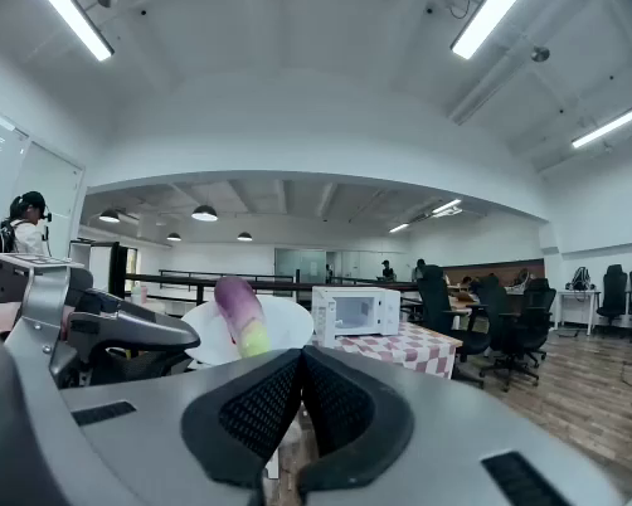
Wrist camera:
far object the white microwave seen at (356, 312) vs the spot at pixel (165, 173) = spot at pixel (165, 173)
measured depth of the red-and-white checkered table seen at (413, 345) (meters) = 0.8
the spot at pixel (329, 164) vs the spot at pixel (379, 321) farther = spot at pixel (329, 164)
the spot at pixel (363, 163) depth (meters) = 2.0
